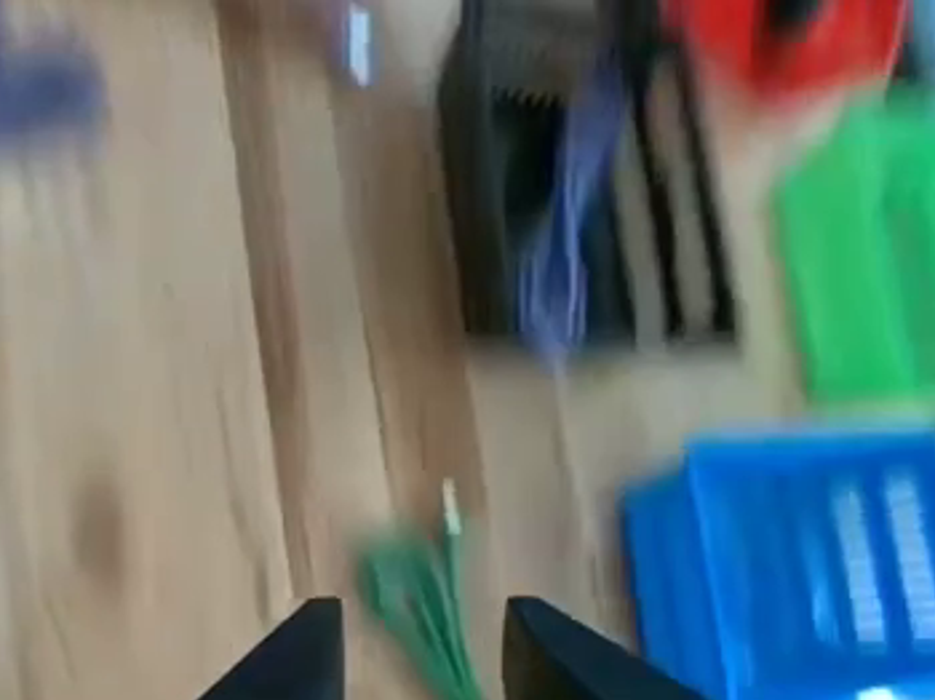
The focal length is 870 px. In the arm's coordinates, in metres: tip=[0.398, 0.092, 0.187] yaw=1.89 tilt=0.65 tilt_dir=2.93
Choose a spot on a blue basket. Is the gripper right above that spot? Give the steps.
Blue basket: at (802, 573)
Spot straight below the gripper: (168, 639)
Gap right in the picture ≈ 0.304 m
Gap up in the picture ≈ 0.034 m
Picture right, in the arm's axes = (cos(yaw), sin(yaw)) = (cos(1.89), sin(1.89)) = (-0.314, 0.949)
Picture up, in the arm's axes = (-sin(yaw), cos(yaw)) = (-0.949, -0.314)
Move = gap right · picture right + gap up · picture up = 0.304 · (-0.314, 0.949) + 0.034 · (-0.949, -0.314) = (-0.128, 0.278) m
New position = tip + move = (0.398, 0.092) + (-0.128, 0.278) = (0.270, 0.370) m
Length of the move = √((-0.128)² + 0.278²) = 0.306 m
Lined up (within 0.02 m)? 0.306 ≥ 0.02, so no
